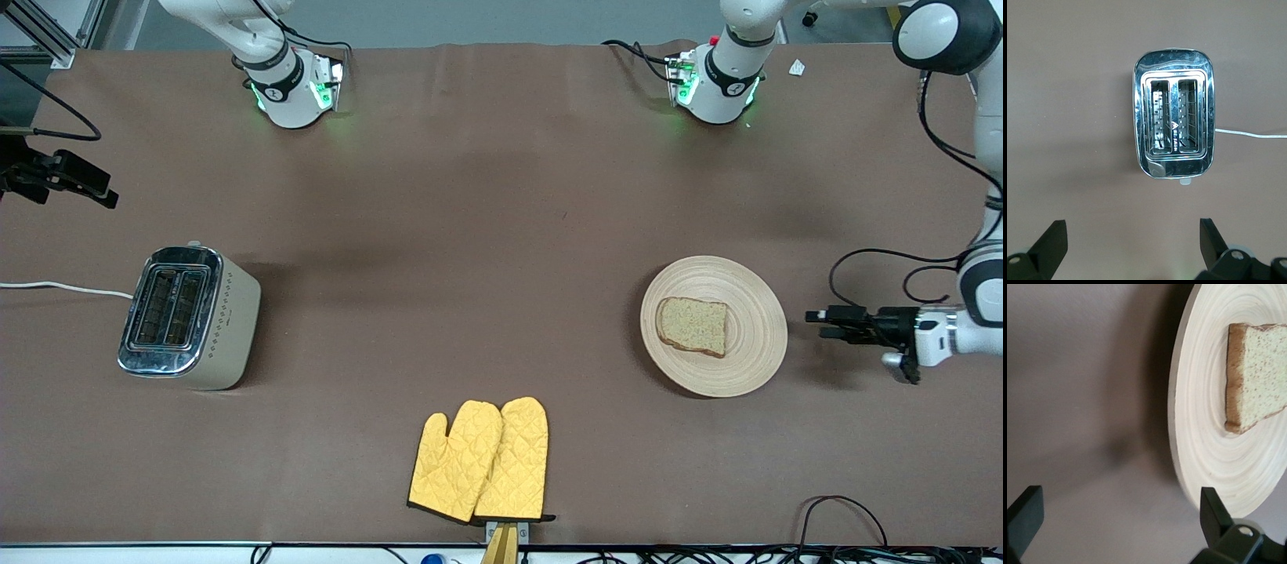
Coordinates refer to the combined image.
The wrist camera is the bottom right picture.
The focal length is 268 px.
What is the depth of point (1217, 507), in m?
0.125
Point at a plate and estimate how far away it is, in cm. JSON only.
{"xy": [1211, 454], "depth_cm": 27.4}
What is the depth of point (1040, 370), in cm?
16.3
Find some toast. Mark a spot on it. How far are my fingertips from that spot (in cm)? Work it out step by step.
Where the fingertips would meet: pixel (1121, 502), depth ≈ 16.4 cm
Toast: pixel (1265, 376), depth ≈ 29.6 cm
Forward = object depth − fingertip depth = 29.6 − 16.4 = 13.2 cm
Right of the fingertips ≈ 15.3 cm
Down from the fingertips ≈ -9.1 cm
Total distance = √(forward² + right² + down²) = √(13.2² + 15.3² + (-9.1)²) = 22.2 cm
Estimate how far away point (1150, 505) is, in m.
0.252
